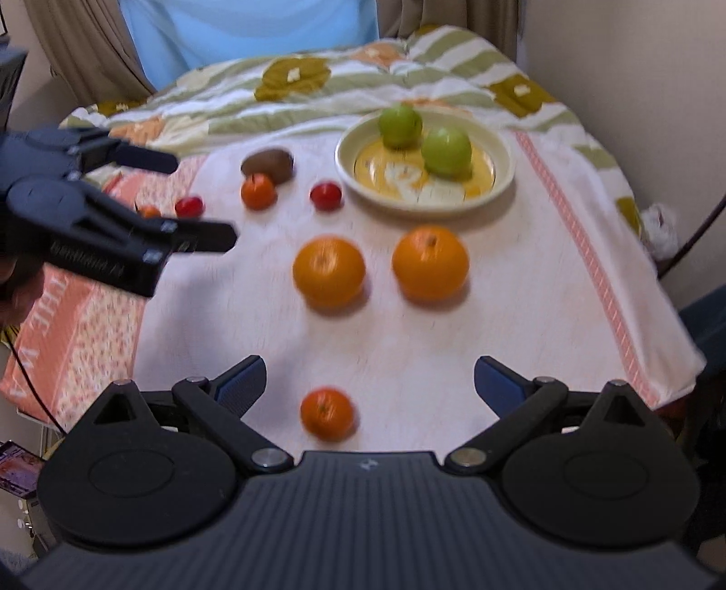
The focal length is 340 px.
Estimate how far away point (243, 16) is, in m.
1.102
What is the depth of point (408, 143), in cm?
40.1
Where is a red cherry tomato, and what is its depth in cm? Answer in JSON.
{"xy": [324, 195], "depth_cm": 33.9}
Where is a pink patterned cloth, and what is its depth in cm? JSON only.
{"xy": [85, 317], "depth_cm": 29.1}
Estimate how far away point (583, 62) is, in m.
0.795
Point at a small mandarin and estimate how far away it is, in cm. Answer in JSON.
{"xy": [258, 192], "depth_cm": 34.9}
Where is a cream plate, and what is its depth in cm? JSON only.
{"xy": [498, 181], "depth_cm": 33.8}
